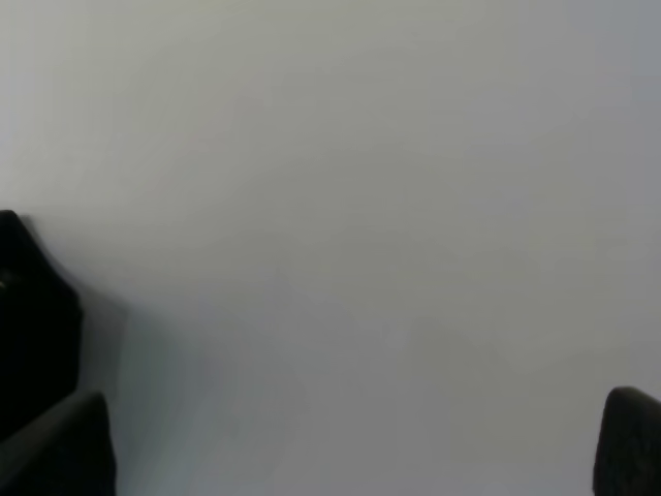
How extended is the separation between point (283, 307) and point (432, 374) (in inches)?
2.99

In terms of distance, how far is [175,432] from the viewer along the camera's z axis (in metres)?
0.29

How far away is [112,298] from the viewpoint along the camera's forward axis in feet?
0.97

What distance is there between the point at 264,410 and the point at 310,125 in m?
0.14

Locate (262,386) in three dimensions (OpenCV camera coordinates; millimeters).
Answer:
(-31, 63, 292)

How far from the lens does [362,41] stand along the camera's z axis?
298 millimetres

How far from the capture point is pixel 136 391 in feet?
0.96

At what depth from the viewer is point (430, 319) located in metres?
0.29

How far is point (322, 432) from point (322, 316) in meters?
0.05

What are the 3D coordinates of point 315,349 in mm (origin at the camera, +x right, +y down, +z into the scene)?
(-6, 46, 292)

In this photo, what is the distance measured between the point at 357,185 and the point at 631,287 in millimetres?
134

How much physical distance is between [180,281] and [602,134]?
0.21 metres

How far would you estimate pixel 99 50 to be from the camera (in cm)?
30.4

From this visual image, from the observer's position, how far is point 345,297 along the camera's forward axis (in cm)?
29.3

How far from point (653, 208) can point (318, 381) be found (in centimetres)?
17.4

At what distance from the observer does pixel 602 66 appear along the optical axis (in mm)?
293

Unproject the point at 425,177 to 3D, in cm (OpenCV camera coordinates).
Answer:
(4.5, -3.6, 29.4)

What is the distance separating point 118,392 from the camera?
0.29 meters
